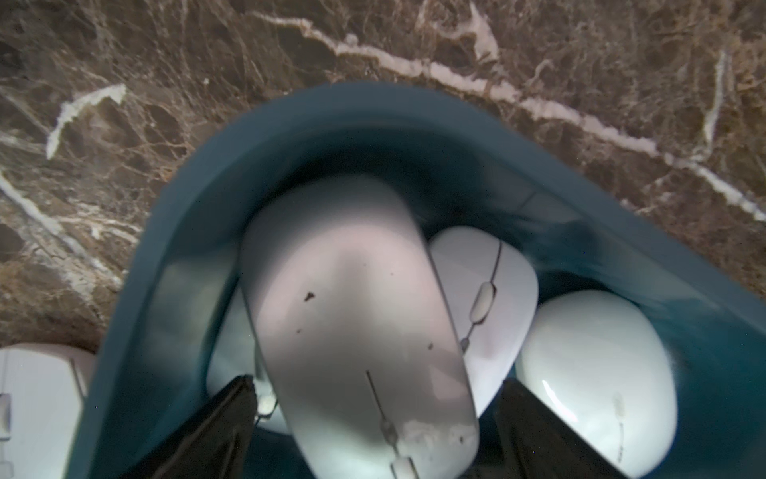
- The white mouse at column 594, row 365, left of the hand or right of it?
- Right
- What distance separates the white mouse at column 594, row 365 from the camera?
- About 0.11 meters
